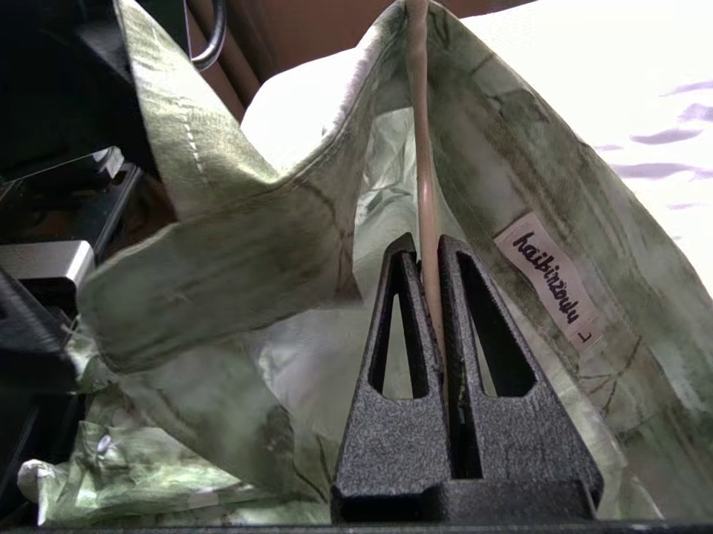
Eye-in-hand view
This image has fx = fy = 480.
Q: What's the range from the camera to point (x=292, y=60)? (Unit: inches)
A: 57
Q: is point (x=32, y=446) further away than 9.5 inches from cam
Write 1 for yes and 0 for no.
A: 1
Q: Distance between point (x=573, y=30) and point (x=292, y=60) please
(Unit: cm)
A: 105
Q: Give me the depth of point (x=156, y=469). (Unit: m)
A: 0.33
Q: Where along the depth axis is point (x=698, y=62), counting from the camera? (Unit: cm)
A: 45
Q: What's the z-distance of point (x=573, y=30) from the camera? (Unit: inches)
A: 23
